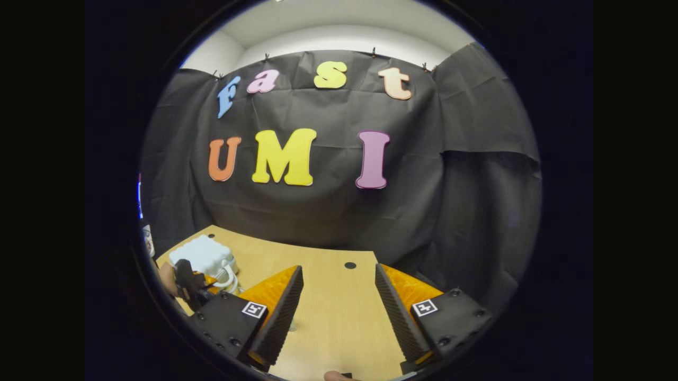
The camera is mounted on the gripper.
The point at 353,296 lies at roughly 0.489 m from the camera.
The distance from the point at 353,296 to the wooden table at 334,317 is 0.133 m.
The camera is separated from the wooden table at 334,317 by 0.375 m.
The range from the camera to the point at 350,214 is 0.835 m.
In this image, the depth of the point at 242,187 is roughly 0.845 m.
